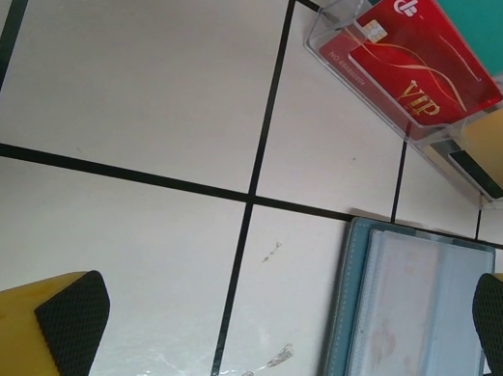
### The red credit card at (414, 53) — how wide is it in reality? Reply in plain English.
The span of the red credit card at (414, 53) from edge to edge is 4.4 centimeters.

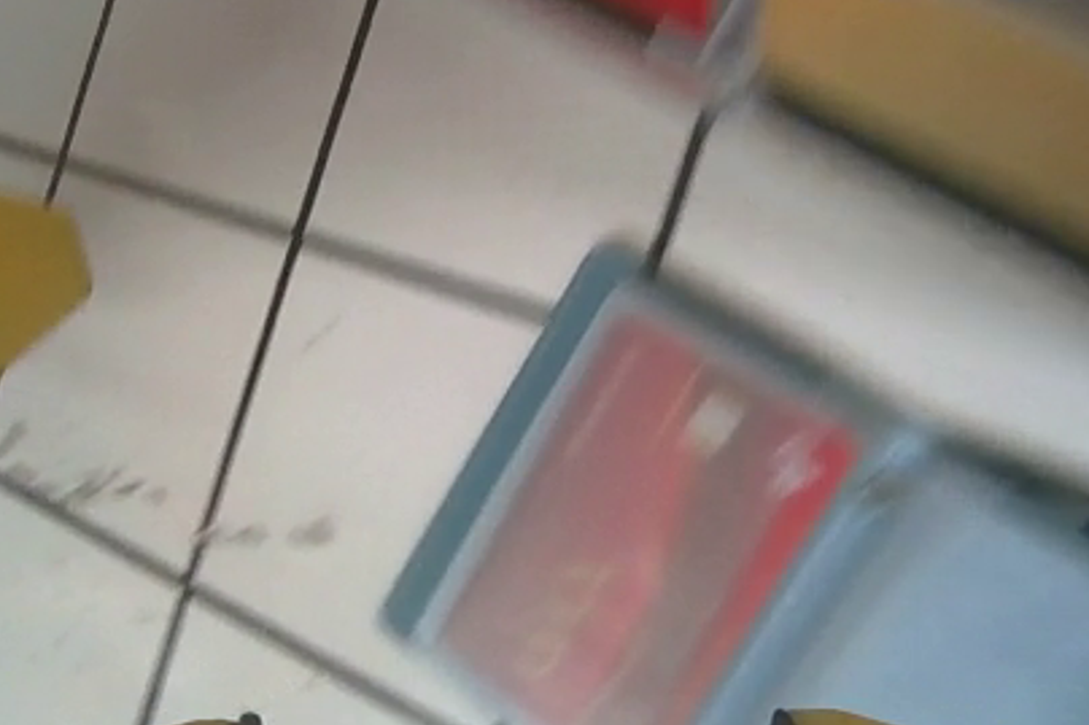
### The red card at (680, 483) — how wide is it in reality? Reply in plain English.
The span of the red card at (680, 483) from edge to edge is 5.7 centimeters.

